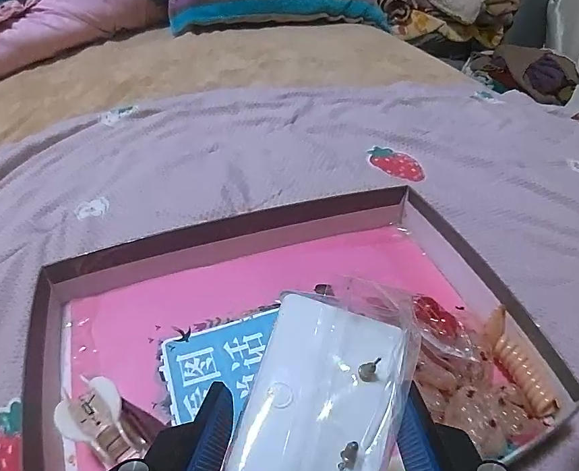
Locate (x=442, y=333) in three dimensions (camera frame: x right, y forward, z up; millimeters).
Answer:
(89, 225, -55)

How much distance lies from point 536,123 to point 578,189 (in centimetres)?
20.4

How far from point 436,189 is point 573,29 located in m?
1.718

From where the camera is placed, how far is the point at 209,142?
458 millimetres

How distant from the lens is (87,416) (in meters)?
0.180

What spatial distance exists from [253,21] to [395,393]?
1095 millimetres

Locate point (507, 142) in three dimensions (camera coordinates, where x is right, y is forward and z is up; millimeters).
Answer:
(293, 505, 137)

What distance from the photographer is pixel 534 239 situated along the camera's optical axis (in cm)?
34.3

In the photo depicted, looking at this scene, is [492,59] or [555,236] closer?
[555,236]

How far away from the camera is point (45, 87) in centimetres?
74.1

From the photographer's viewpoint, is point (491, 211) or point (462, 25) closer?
point (491, 211)

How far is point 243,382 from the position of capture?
0.233m

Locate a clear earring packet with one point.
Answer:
(311, 430)

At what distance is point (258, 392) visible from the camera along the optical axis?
0.104 m

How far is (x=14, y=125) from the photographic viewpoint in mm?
584

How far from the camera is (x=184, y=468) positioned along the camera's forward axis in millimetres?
74

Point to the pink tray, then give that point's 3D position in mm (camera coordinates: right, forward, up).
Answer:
[485, 267], at (138, 270, -20)

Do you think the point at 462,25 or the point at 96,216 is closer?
the point at 96,216

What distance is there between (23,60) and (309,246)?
1.032 metres
